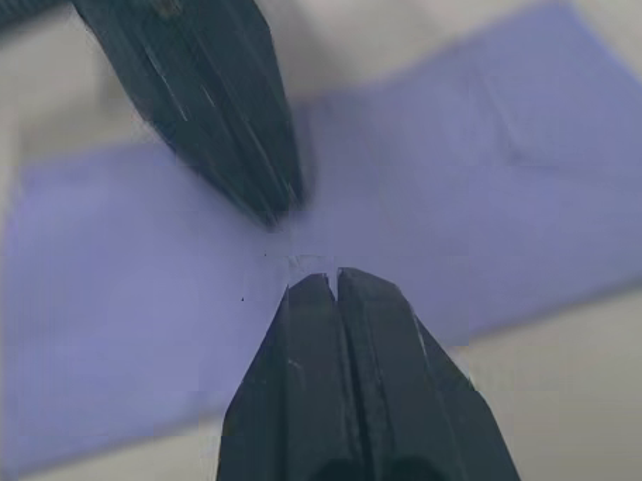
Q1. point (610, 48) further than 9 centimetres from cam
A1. Yep

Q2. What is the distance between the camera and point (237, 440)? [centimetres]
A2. 6.2 centimetres

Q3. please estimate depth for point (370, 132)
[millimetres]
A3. 129 millimetres

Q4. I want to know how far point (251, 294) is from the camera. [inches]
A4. 4.4 inches

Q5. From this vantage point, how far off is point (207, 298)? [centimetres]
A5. 11.3 centimetres

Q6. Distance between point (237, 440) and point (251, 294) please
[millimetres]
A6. 52 millimetres

